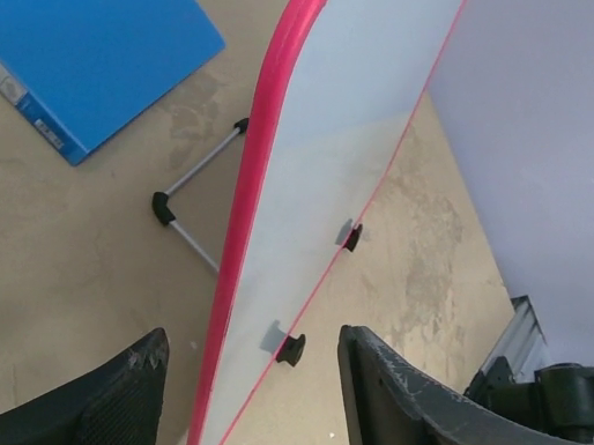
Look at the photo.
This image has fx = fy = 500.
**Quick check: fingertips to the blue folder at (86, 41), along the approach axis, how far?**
0.269 meters from the fingertips.

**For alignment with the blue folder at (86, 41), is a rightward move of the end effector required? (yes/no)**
No.

